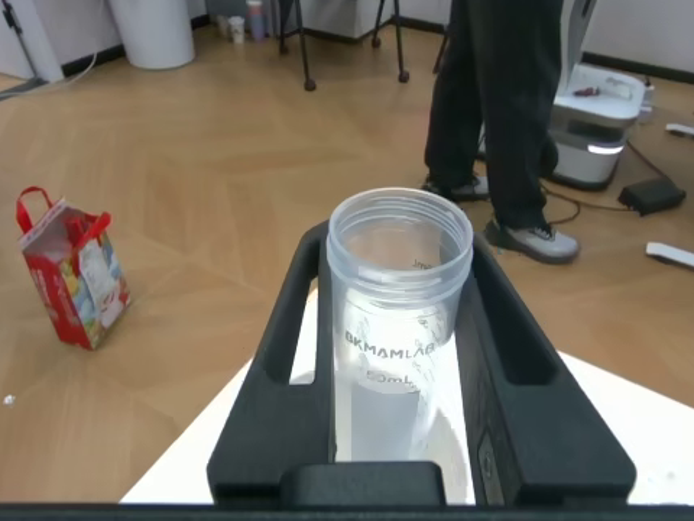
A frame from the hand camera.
Measured in 3D, the distance from the spot at [554, 112] to the spot at [80, 288] is 1509 millimetres.
The distance between the lens and the spot at [638, 238] is 1490 millimetres.
Comparing how far the spot at [531, 125] and the spot at [84, 484] are from the camera, the nearer is the spot at [84, 484].
The spot at [554, 112] is farther from the camera than the spot at [80, 288] by 562 millimetres.
